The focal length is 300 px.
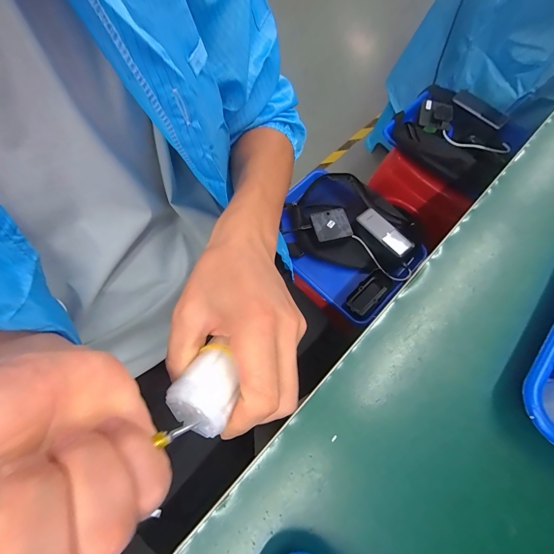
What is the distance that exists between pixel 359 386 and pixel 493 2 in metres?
0.981

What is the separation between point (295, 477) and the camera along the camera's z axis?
223 mm

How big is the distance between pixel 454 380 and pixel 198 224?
30.6 cm

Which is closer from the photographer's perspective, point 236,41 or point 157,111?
point 157,111

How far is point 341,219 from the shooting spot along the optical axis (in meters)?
0.652

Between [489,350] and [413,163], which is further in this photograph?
[413,163]

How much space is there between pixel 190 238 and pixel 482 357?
0.341 metres

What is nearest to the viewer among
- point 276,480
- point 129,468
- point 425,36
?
point 129,468

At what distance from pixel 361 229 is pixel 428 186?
0.627 feet

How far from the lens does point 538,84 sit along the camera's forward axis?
0.748 m

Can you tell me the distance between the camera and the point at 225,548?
206mm

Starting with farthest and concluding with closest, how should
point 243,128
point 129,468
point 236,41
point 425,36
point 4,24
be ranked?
point 425,36 → point 243,128 → point 236,41 → point 4,24 → point 129,468

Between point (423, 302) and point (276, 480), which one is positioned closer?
point (276, 480)

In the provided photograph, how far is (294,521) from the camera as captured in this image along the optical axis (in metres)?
0.212

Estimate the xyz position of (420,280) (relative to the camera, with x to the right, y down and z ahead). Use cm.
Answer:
(13.6, 0.3, 28.4)

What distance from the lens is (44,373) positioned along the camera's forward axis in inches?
5.46

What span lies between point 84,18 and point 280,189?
0.615ft

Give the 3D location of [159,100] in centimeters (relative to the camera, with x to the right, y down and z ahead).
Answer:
(-7.5, -11.3, 19.1)

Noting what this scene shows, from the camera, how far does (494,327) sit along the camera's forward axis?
0.907 ft

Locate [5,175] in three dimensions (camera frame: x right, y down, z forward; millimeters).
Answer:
(-180, -67, 198)

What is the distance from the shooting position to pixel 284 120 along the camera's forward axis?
337 mm

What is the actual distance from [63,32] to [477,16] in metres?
0.993

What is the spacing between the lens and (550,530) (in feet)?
0.690
